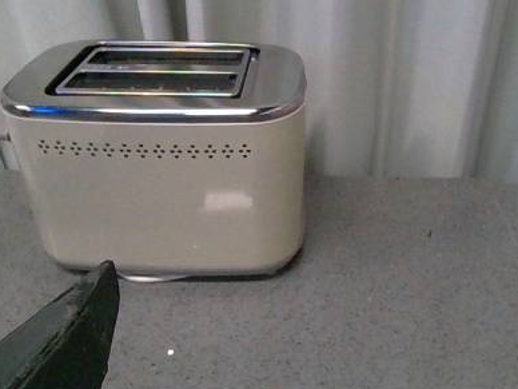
need width of the toaster near [162, 150] -> ~23.6cm
